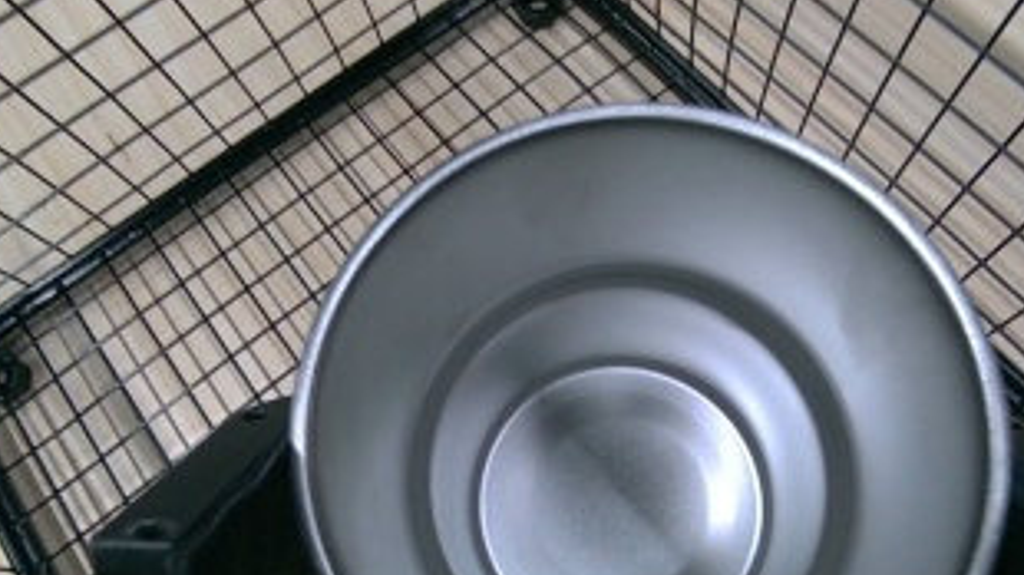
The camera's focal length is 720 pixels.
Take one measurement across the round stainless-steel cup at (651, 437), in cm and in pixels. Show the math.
Actual span: about 6.9 cm
Opposite edges: (295, 437), (1002, 437)
Span in pixels = 1002 - 295 = 707 px
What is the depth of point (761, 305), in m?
0.092
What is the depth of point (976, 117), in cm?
18.6
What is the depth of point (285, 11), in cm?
21.6
